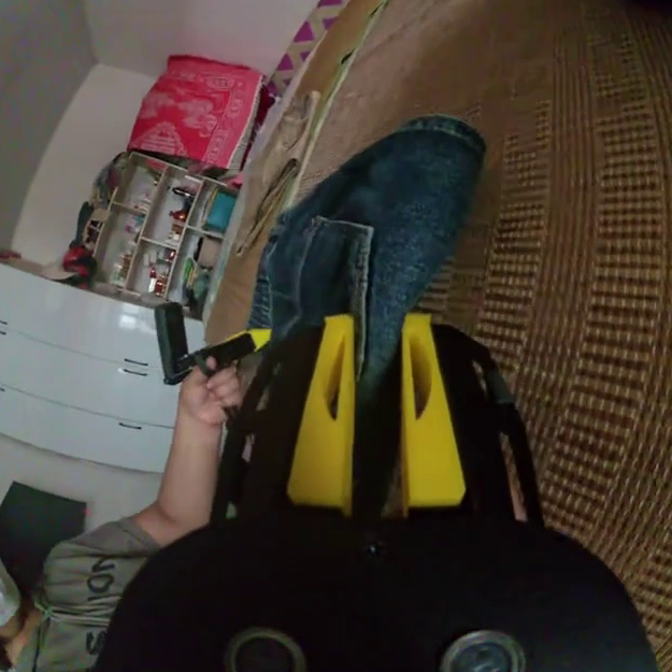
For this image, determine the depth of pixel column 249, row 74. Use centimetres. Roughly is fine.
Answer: 253
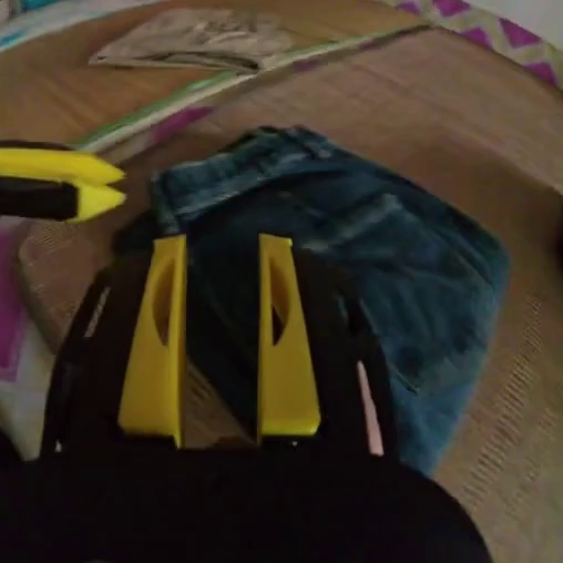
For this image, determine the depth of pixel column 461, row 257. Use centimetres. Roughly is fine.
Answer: 41
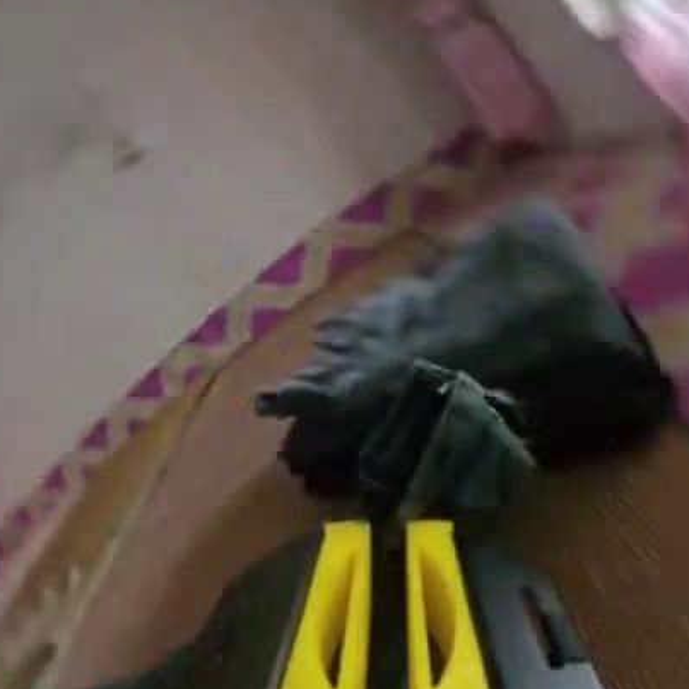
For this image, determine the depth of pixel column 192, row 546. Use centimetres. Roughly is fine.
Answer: 91
